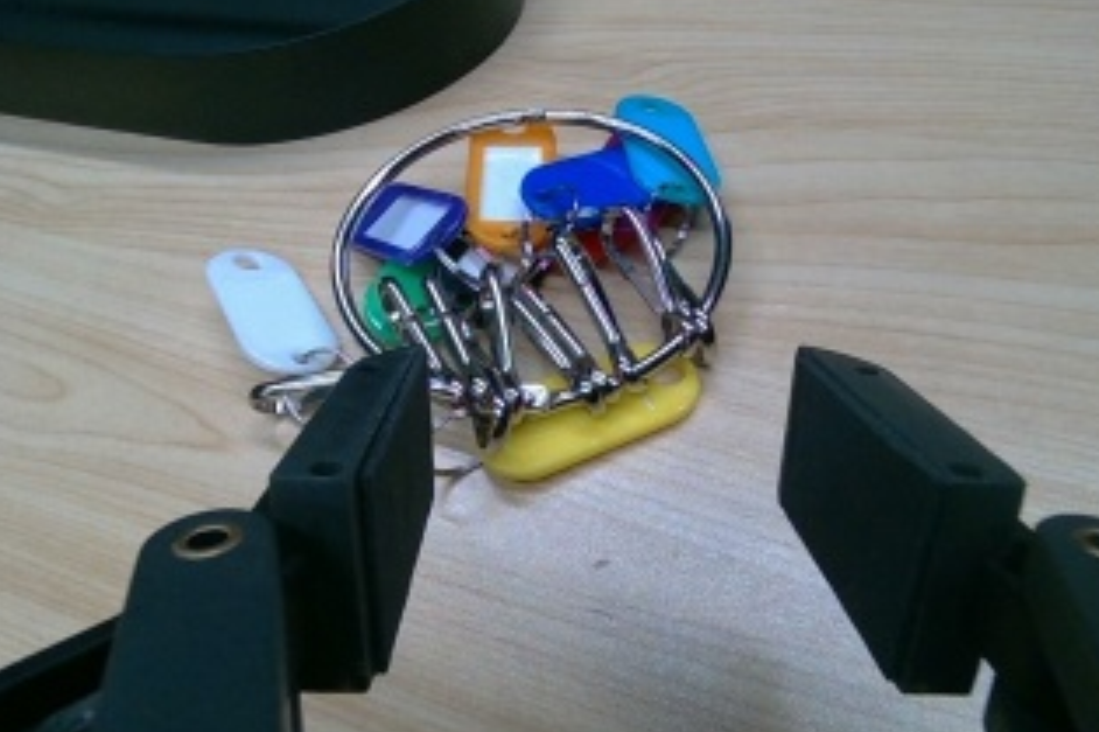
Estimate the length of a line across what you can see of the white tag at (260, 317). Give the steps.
Real span ≈ 2.1 cm
Edge pixels: (231, 332), (309, 293)
Span in the image = √((309 - 231)² + (332 - 293)²) = 87 px
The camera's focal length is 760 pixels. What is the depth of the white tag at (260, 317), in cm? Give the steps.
Distance = focal length × real span / span in the image = 760 × 2.1 / 87 = 18.3 cm
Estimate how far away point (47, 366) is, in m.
0.185
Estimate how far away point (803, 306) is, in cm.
16.8
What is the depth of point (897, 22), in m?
0.234
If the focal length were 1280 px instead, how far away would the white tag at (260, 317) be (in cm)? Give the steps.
Distance = focal length × real span / span in the image = 1280 × 2.1 / 87 = 30.9 cm
